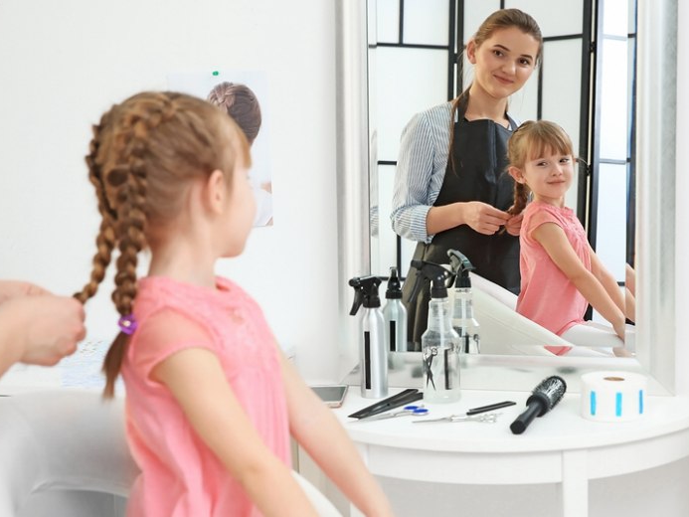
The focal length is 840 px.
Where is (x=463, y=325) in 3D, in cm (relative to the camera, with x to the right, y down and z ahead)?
(24, 13, 166)

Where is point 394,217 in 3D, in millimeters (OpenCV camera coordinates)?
(101, -83, 1695)

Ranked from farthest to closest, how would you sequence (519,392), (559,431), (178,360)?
1. (519,392)
2. (559,431)
3. (178,360)

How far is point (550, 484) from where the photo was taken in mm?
1749

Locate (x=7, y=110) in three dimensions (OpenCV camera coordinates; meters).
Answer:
(-0.75, -0.33, 1.86)

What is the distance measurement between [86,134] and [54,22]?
25cm

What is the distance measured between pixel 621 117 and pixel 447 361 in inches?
21.9

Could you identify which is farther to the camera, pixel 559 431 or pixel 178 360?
pixel 559 431

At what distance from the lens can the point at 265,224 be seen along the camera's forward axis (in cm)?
177

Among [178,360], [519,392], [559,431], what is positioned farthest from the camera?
[519,392]

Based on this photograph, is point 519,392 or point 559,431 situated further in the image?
point 519,392

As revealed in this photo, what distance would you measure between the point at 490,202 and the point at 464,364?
0.33m

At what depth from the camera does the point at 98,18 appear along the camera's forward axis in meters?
1.80

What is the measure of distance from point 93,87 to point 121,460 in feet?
3.52

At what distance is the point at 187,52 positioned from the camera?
176 centimetres

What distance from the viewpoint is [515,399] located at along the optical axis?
5.21 ft

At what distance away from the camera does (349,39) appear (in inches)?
66.0

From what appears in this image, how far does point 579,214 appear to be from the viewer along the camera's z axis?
1600 millimetres

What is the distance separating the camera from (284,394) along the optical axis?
969 millimetres

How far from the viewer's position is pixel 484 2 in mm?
1595

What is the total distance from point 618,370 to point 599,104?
51cm

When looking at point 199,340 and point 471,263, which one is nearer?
point 199,340

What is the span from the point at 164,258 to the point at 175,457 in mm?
203
